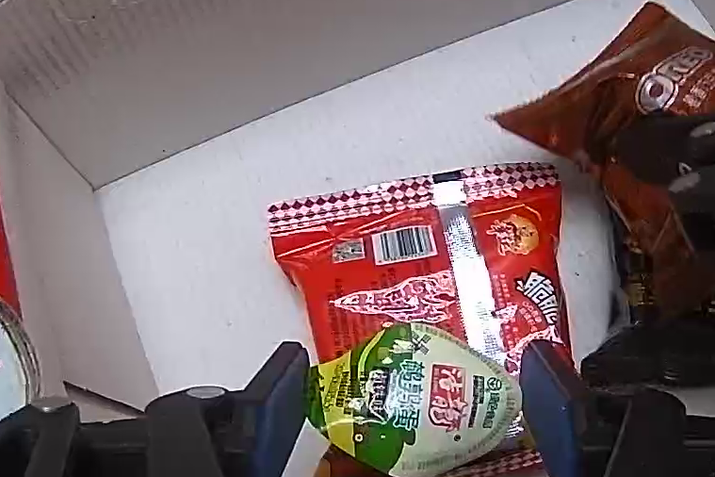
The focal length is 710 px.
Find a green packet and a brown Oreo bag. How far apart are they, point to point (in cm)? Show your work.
Green packet: pixel (410, 402), depth ~ 14.7 cm
Brown Oreo bag: pixel (656, 65), depth ~ 20.6 cm
Difference in the image plane ~ 11.2 cm
Depth difference = 20.6 - 14.7 = 5.9 cm
Distance = sqrt(difference in the image plane**2 + depth difference**2) = sqrt(11.2**2 + 5.9**2) = 12.7 cm
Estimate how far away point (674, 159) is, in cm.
18.2
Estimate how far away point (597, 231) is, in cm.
25.6
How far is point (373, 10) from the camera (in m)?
0.253
